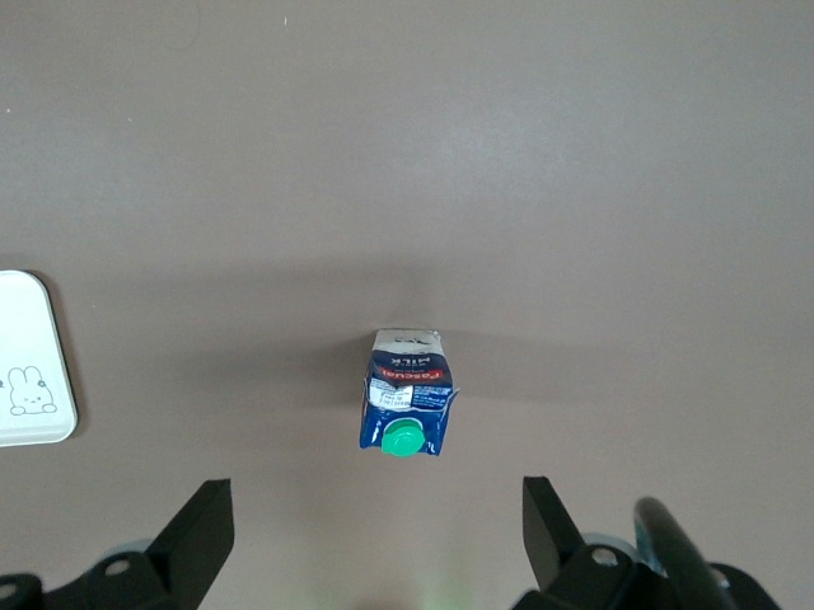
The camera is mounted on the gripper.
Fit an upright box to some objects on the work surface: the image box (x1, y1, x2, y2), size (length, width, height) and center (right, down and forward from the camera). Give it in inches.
- blue milk carton: [360, 329, 457, 458], [2.8, 2.6, 8.2], [0.0, 2.7, 19.2] in

